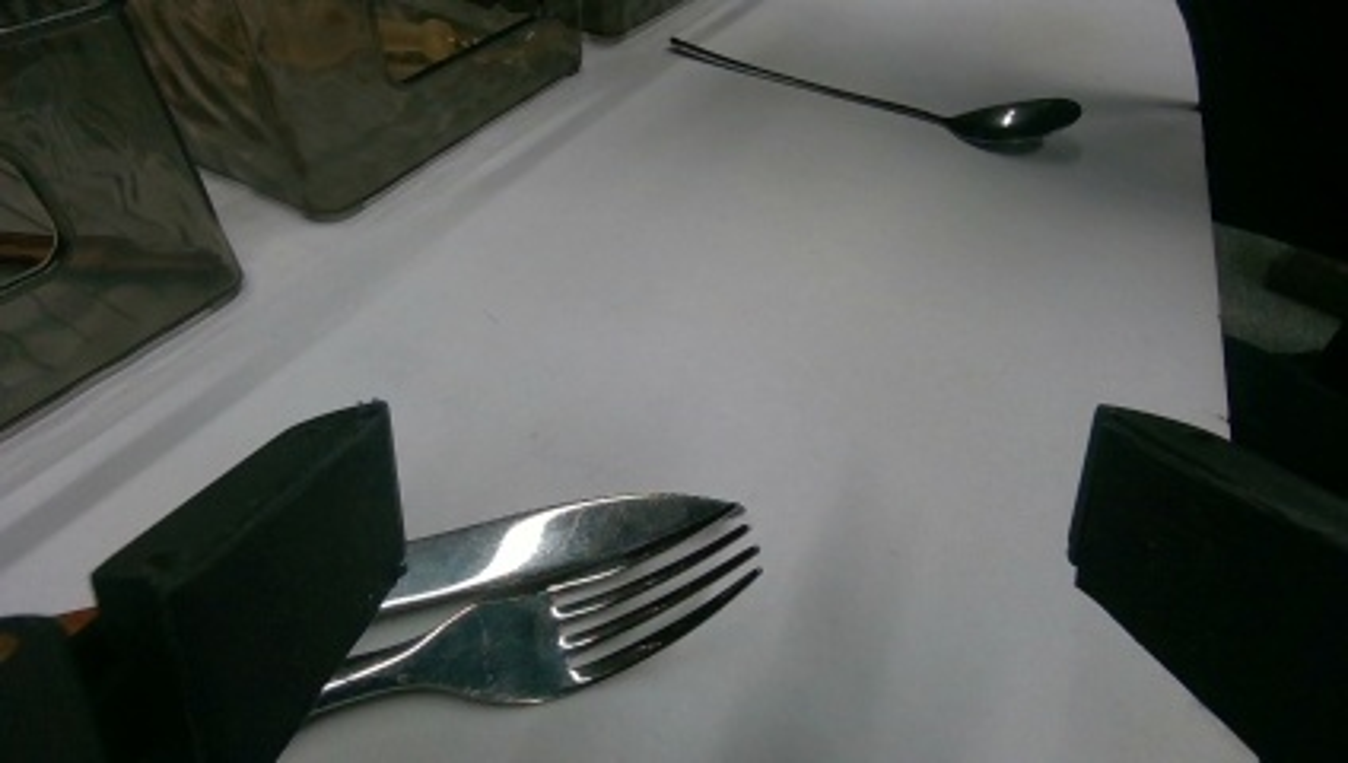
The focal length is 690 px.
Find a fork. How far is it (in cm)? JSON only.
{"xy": [497, 656], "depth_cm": 13.3}
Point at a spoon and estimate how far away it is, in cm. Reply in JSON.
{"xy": [1009, 125], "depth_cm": 28.8}
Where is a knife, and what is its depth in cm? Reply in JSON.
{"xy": [497, 557], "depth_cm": 14.7}
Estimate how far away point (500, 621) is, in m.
0.137
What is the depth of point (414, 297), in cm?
20.1
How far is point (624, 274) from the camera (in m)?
0.217
